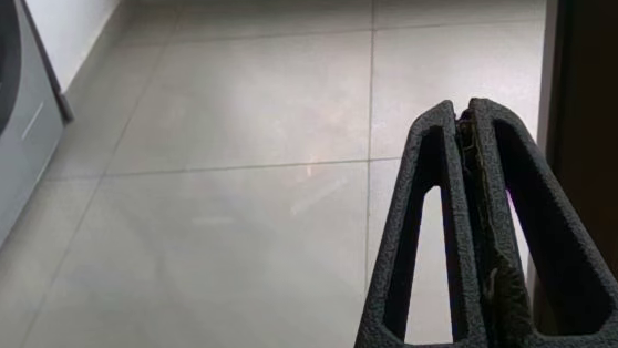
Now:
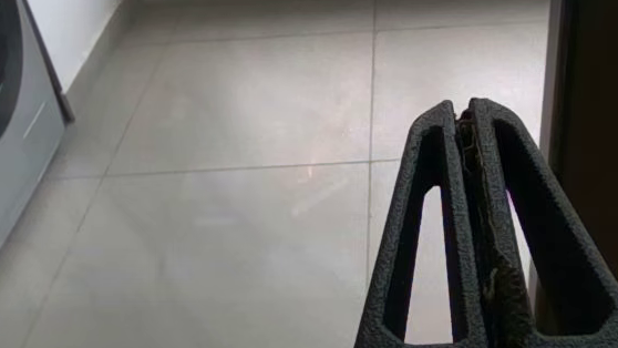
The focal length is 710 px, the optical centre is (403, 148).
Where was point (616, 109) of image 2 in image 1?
[611, 106]
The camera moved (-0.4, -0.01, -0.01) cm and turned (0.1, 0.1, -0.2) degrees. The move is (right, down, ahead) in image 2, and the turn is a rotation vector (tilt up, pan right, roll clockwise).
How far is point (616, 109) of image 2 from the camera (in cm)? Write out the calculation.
Match in image 1: (611, 106)
Lens distortion: small
With the camera's turn undone = (611, 106) rotated by (-0.1, -0.1, 0.2) degrees = (610, 108)
Disparity in x = 610 - 616 = -6 px, too small to triangulate
Depth by eye ≈ 51.3 cm
